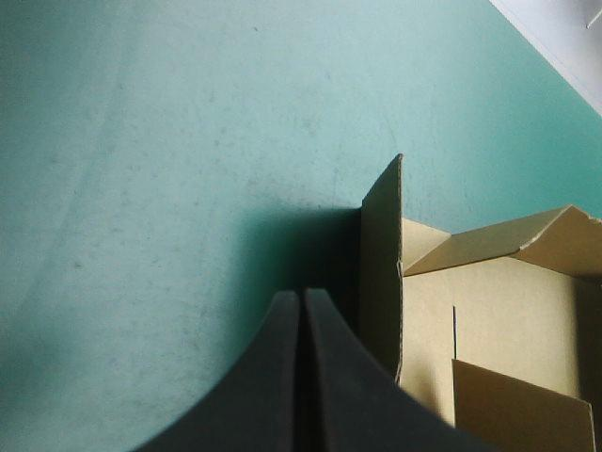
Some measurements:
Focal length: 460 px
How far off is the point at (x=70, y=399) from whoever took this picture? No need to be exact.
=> 8 inches
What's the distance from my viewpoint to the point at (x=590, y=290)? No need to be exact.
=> 19 inches
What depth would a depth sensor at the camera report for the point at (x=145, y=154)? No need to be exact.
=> 10 inches
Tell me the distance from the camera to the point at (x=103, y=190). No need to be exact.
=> 10 inches
